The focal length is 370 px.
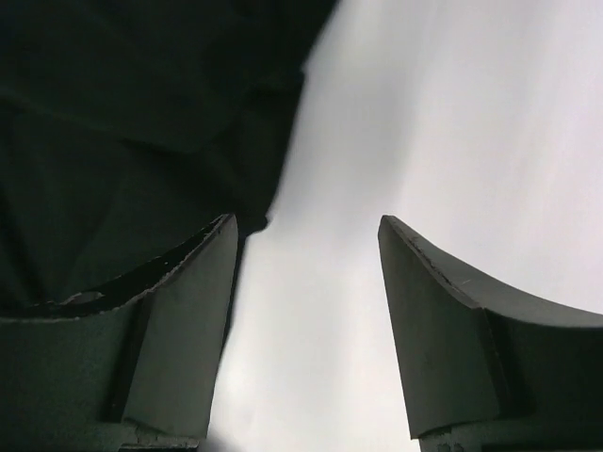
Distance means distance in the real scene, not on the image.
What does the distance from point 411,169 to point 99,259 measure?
21.3 centimetres

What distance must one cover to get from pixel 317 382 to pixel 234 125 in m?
0.170

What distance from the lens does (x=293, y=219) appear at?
22.3 centimetres

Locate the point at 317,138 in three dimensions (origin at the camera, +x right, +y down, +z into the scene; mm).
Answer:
(8, -50, 214)

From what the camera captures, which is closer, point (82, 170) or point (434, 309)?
point (434, 309)

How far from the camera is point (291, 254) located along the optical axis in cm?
22.7

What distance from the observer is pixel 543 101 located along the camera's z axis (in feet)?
0.635

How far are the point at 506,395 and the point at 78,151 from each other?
0.859 ft

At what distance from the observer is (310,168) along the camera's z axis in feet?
0.712

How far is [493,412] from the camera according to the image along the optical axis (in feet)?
0.218

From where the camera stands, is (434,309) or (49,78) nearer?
(434,309)

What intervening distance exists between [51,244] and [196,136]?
0.132 metres

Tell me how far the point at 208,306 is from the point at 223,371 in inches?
6.36

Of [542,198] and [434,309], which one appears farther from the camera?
[542,198]

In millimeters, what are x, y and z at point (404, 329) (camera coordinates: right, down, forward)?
(32, 33, 116)

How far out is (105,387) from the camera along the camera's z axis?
0.062m

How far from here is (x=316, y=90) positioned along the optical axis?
0.690 feet

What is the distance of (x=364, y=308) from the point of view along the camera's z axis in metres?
0.226

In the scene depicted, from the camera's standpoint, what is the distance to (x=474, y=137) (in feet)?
0.661

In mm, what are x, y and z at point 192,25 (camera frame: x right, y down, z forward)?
(-62, -112, 208)

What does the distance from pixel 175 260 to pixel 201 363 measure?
0.108ft
